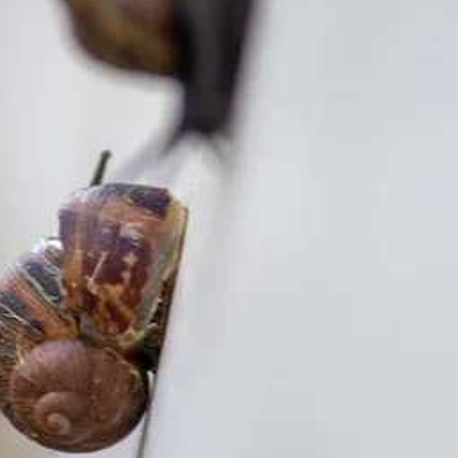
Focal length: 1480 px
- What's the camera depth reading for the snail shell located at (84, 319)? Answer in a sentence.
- That's 16 centimetres.
